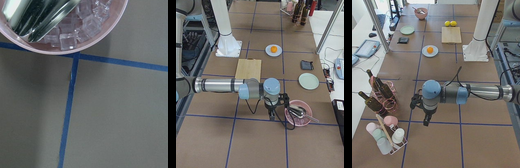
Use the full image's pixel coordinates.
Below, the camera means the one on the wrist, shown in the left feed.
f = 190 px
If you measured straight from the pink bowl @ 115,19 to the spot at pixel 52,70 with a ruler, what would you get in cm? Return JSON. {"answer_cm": 14.0}
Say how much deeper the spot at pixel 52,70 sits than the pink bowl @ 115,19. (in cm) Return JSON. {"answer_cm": 7.8}
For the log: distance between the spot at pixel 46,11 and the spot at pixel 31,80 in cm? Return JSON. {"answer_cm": 12.5}
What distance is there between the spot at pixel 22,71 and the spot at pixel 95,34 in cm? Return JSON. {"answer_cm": 14.5}
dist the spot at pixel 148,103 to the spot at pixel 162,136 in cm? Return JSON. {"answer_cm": 6.6}
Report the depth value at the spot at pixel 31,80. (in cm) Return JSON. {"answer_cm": 33.4}
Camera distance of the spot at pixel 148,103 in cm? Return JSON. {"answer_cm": 35.7}
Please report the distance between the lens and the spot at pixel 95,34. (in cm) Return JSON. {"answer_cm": 29.5}
